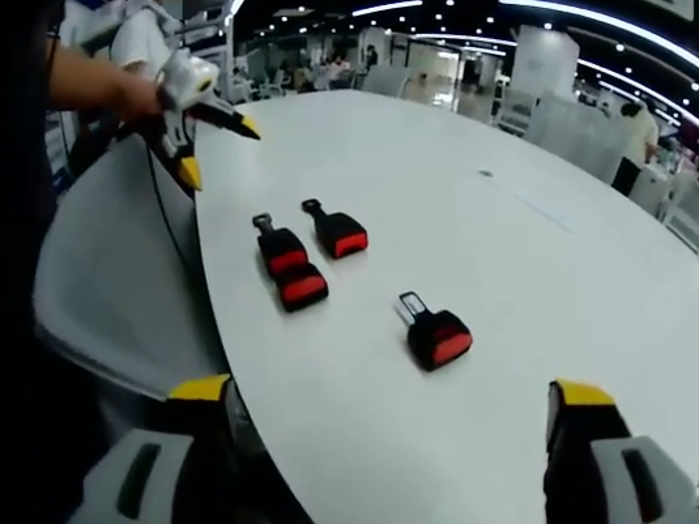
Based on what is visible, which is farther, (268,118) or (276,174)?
(268,118)

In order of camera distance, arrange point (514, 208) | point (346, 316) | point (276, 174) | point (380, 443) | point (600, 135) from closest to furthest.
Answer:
point (380, 443) → point (346, 316) → point (514, 208) → point (276, 174) → point (600, 135)

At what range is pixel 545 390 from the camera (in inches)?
8.01

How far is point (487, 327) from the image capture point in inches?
10.55

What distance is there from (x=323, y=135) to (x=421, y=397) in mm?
769

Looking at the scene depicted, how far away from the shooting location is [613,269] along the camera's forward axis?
0.33 meters

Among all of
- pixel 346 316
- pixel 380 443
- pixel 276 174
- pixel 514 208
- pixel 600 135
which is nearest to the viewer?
pixel 380 443

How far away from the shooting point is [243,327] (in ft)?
0.90

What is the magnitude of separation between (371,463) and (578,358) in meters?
0.25

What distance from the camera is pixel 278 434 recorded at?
0.633 feet

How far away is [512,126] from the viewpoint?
257.5 centimetres

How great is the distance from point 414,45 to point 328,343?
22.757ft

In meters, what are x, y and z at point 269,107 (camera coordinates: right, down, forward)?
(-0.429, -0.786, 1.224)

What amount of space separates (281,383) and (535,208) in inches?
21.61

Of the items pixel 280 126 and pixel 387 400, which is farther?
pixel 280 126

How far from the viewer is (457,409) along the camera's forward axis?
0.20m

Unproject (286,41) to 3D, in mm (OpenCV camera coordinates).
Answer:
(-1608, -5037, 4736)

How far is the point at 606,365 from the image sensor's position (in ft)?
0.67

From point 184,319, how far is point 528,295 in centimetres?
41.6

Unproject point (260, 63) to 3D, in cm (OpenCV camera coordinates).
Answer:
(-214.8, -445.0, 484.1)

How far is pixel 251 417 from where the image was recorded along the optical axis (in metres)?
0.20

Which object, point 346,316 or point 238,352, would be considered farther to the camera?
point 346,316

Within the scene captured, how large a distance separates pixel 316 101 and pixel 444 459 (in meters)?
1.54
